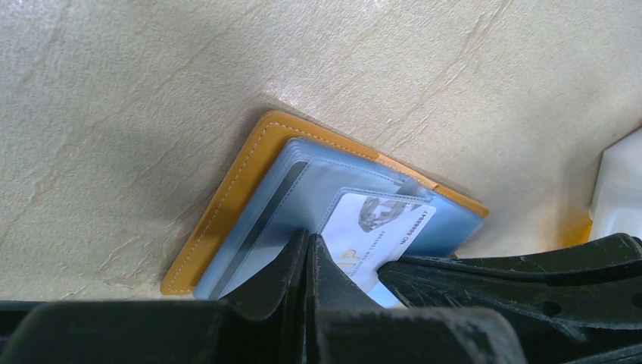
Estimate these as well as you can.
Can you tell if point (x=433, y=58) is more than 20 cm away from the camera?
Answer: no
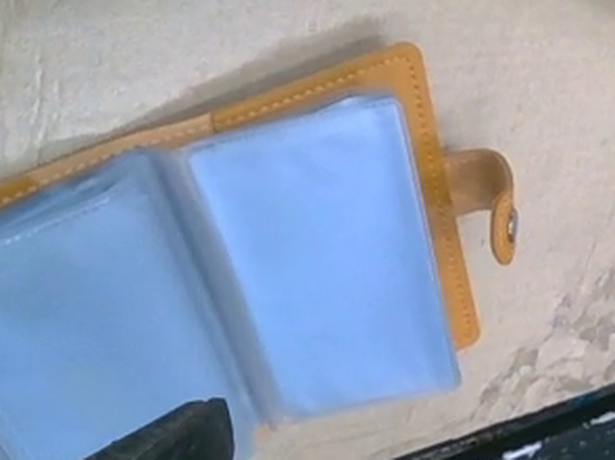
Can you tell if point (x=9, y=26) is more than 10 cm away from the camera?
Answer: yes
